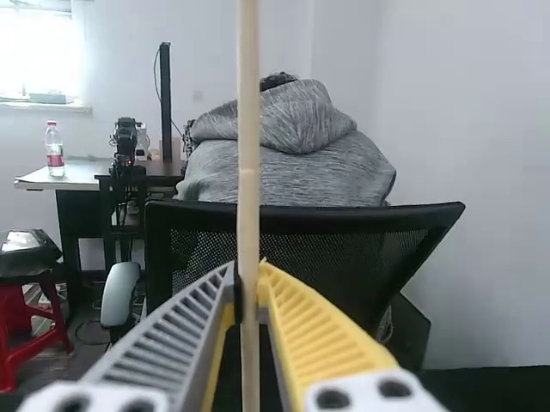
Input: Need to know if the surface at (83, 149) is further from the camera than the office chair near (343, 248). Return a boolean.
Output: true
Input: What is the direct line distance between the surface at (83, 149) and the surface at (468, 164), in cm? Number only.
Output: 158.3
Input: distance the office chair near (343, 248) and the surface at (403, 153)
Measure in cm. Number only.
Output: 93.2
